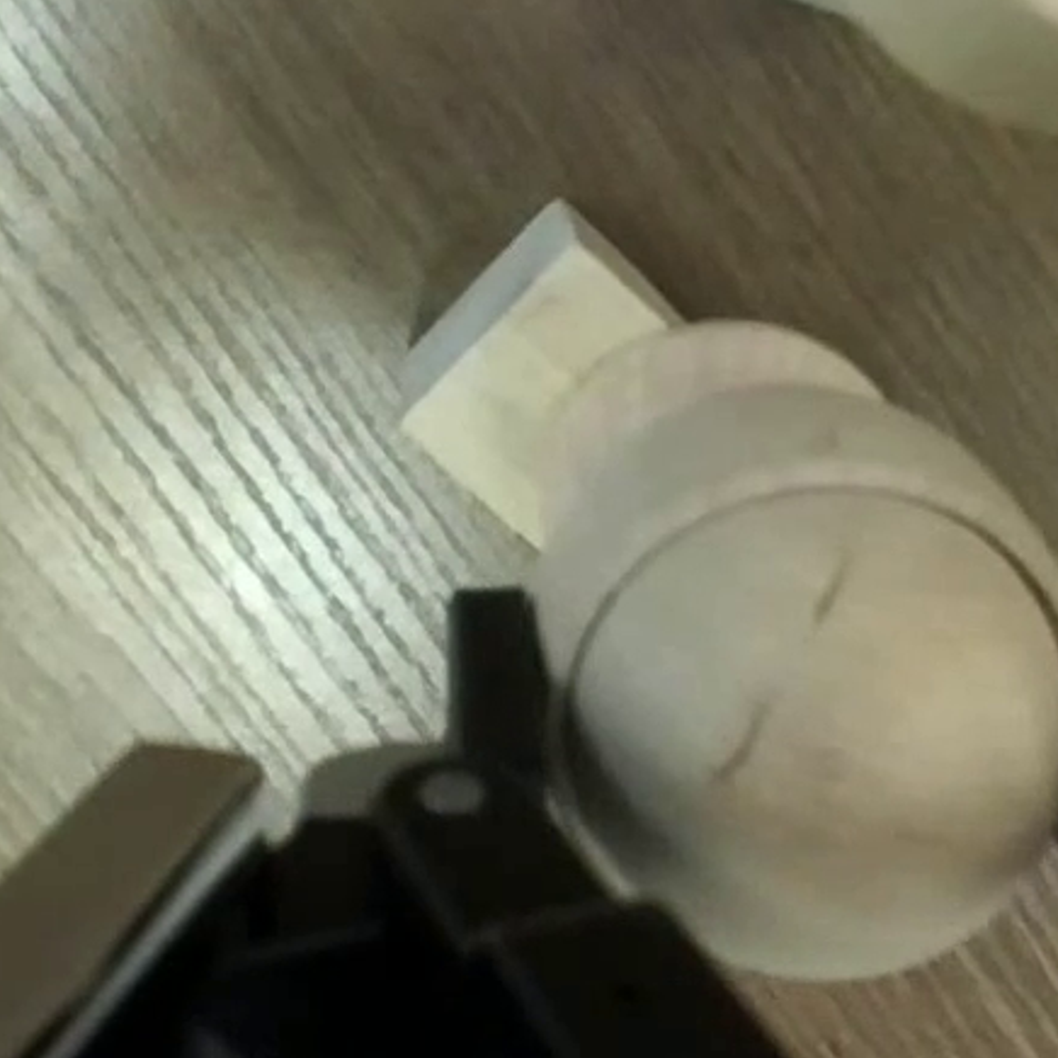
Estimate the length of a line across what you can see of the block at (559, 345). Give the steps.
Real size ≈ 3.2 cm
Opposite edges: (447, 475), (630, 264)
Size in the image = √((630 − 447)² + (475 − 264)²) = 279 px
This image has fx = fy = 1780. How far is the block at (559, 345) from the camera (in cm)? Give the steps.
Distance = focal length × real size / size in the image = 1780 × 3.2 / 279 = 20.4 cm
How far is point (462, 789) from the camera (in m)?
0.127
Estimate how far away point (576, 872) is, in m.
0.114
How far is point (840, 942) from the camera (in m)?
0.149
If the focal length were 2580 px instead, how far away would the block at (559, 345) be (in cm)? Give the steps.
Distance = focal length × real size / size in the image = 2580 × 3.2 / 279 = 29.6 cm
